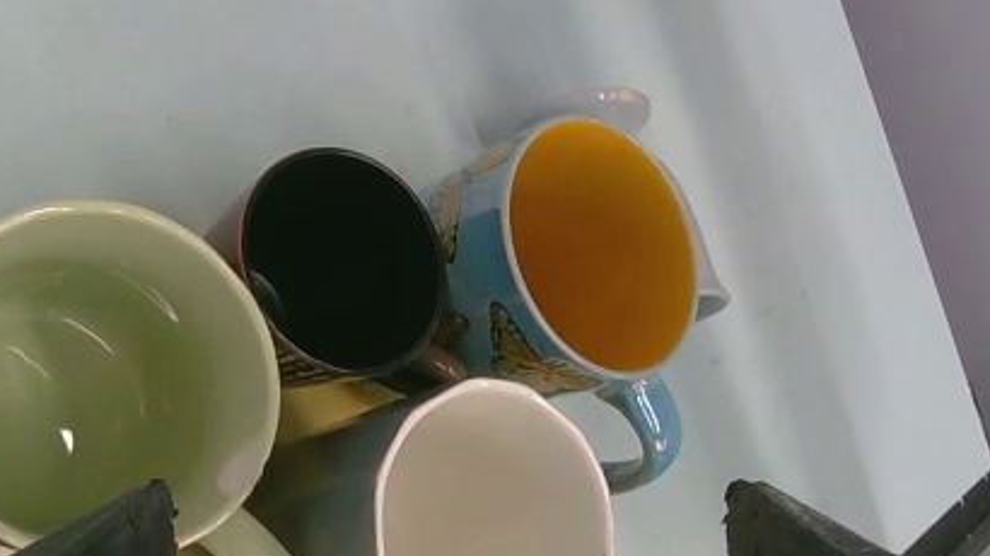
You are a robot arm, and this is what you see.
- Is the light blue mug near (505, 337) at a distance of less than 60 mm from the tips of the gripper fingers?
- No
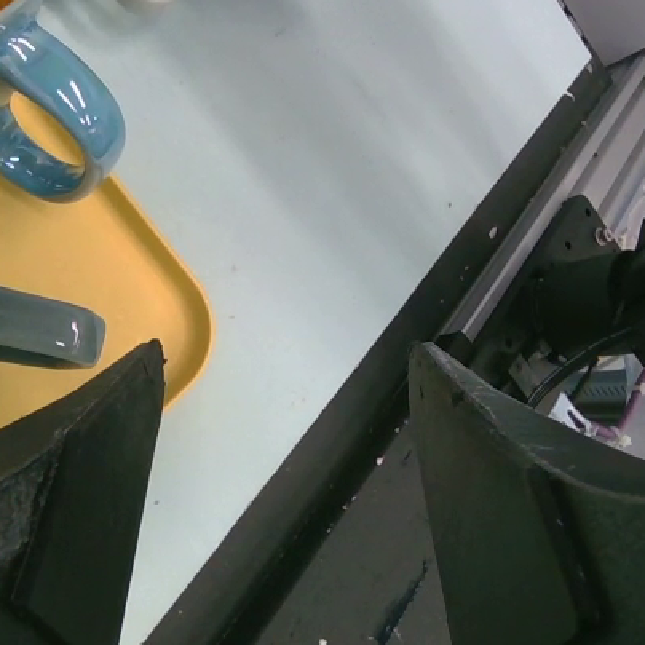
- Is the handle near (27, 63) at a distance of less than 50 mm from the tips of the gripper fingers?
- No
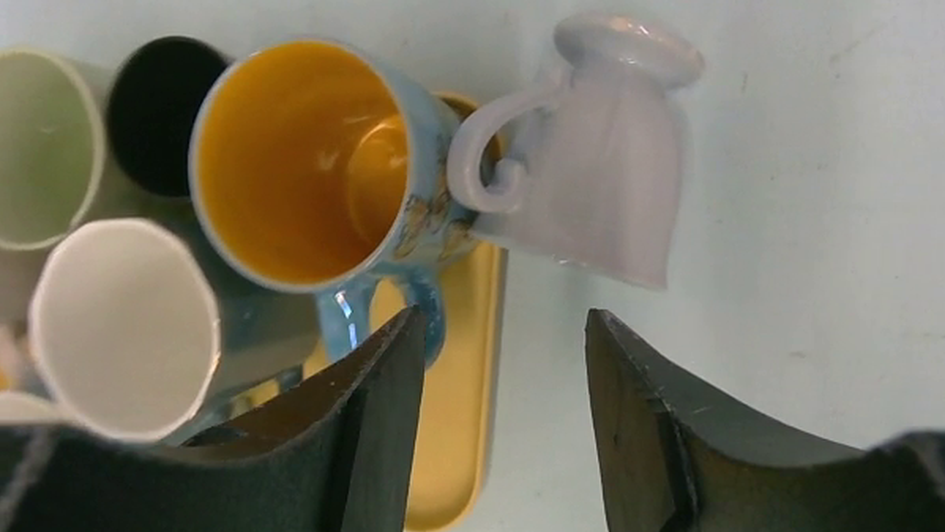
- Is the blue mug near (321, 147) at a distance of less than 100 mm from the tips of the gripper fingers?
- No
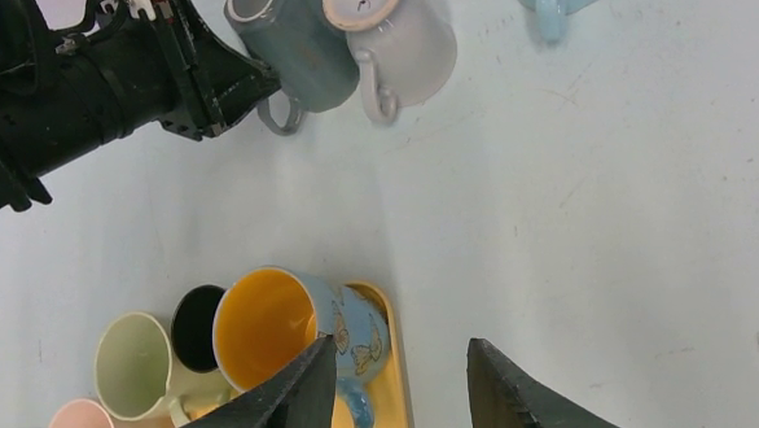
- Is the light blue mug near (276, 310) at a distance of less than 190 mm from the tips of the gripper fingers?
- No
